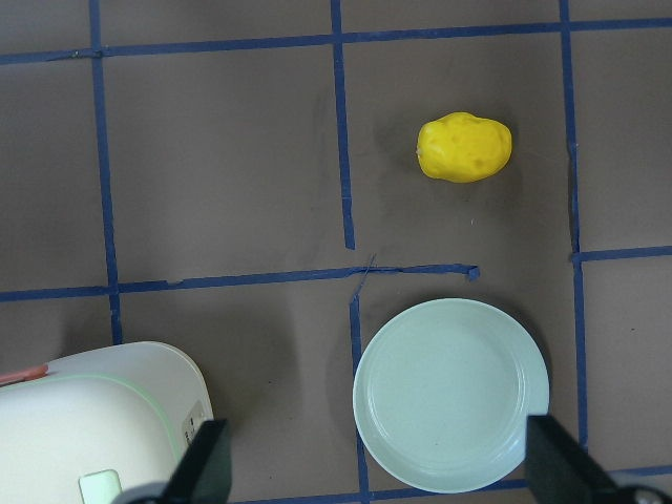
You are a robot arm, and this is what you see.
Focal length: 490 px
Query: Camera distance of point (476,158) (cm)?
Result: 45.1 cm.
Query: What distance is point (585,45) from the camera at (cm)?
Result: 50.3 cm.
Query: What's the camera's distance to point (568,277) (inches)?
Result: 20.2 in.
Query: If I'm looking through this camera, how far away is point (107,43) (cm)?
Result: 48.8 cm.
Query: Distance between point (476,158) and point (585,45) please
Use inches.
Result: 7.4 in.
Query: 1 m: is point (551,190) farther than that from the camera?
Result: No.
